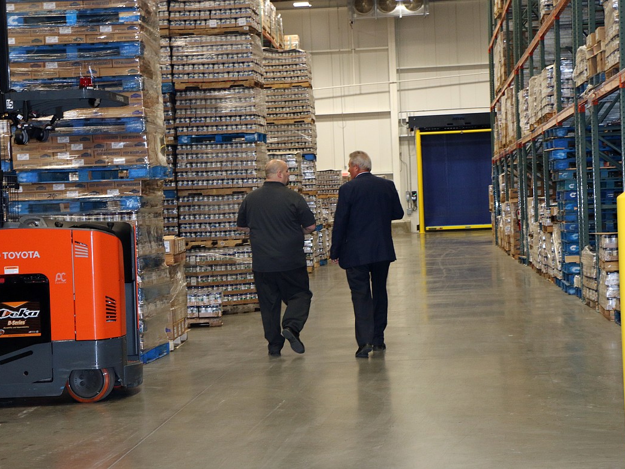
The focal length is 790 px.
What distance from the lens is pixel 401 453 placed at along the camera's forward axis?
419cm

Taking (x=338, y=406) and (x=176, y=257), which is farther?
(x=176, y=257)

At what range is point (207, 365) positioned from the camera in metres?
6.92

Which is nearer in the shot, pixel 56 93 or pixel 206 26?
pixel 56 93

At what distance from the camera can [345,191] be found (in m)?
6.85

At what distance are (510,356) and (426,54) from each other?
2308 centimetres

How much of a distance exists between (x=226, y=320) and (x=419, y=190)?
19.0 metres

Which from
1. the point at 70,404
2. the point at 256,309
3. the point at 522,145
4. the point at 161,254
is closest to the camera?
the point at 70,404

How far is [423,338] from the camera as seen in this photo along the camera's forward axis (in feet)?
25.6

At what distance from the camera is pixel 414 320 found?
9003mm

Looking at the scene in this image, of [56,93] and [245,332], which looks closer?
[56,93]

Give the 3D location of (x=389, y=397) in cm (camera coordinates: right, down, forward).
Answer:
(53, 112, 543)

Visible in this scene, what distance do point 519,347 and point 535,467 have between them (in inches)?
131

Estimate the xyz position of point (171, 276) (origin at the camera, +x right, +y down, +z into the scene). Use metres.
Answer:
(-1.41, 0.42, 7.92)

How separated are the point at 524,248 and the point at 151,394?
1088 cm

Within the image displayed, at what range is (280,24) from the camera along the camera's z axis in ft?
54.6

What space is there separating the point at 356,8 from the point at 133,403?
898 inches

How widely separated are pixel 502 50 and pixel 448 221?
39.7ft

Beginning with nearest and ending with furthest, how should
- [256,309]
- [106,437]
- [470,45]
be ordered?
[106,437] < [256,309] < [470,45]

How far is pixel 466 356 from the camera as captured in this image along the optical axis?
22.4 ft

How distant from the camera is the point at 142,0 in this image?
7163 mm

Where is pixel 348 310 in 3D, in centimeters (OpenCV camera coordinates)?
(47, 98, 1012)

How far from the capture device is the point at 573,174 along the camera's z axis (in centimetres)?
1083
